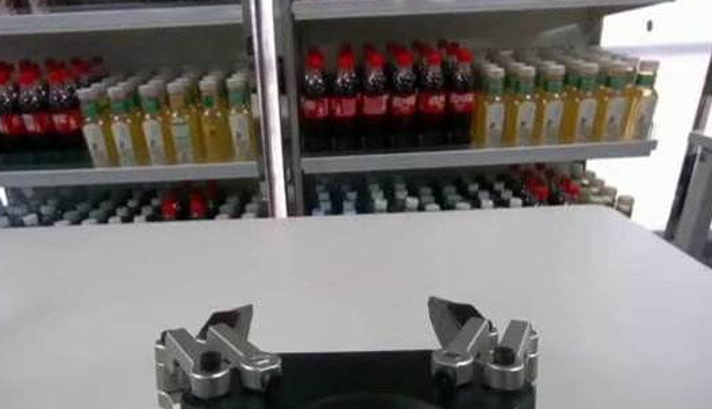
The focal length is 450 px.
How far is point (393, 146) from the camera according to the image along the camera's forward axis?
3.716ft

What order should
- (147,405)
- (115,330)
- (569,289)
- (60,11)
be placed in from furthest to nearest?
(60,11) → (569,289) → (115,330) → (147,405)

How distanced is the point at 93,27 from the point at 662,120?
1.805 metres

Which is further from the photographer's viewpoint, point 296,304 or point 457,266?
point 457,266

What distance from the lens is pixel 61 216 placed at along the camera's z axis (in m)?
1.203

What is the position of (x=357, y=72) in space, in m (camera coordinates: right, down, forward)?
(0.001, -0.323, 1.105)

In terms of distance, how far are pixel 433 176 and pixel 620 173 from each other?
799 millimetres

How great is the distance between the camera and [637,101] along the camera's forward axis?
3.653ft

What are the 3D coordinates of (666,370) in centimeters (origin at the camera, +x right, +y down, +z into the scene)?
(22.4, 12.0, 33.1)

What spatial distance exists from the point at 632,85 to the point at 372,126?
0.634 meters

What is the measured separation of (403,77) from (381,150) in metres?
0.180

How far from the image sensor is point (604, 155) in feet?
3.723

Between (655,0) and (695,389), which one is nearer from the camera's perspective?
(695,389)

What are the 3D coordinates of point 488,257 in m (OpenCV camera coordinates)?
(0.142, 0.057, 0.490)

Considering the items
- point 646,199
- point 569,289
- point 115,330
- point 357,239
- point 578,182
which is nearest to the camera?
point 115,330

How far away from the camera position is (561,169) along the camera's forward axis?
1.313 m

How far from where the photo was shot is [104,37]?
1292mm

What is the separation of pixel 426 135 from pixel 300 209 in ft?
1.190

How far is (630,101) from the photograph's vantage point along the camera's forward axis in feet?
3.651

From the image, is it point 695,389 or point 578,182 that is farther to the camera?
point 578,182

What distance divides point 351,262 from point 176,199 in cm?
87.3

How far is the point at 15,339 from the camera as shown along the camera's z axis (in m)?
0.368

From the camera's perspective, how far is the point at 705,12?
4.974 ft
